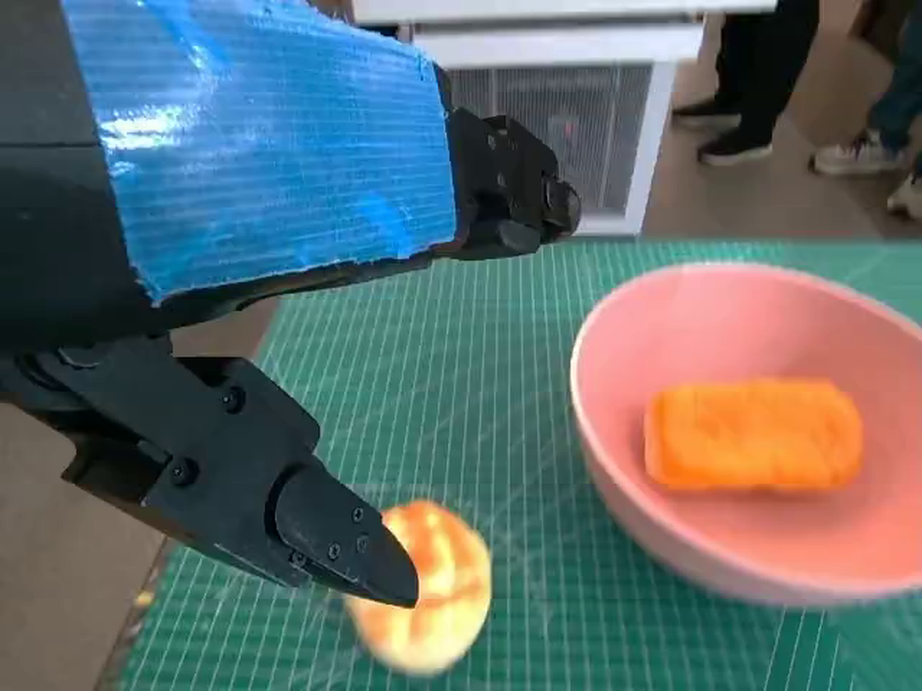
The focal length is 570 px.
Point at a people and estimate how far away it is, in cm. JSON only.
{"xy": [764, 53], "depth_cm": 170.8}
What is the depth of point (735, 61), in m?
2.011
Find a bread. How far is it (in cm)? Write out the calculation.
Location: (785, 435)
Opposite edges: (753, 380), (753, 488)
Apparent size = 488 - 380 = 108 px
True size: about 5.8 cm
Distance = focal length * true size / apparent size = 570 * 5.8 / 108 = 30.6 cm
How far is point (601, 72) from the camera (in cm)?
139.0
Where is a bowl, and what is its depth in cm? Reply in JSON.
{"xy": [689, 323], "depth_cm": 33.9}
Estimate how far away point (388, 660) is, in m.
0.254
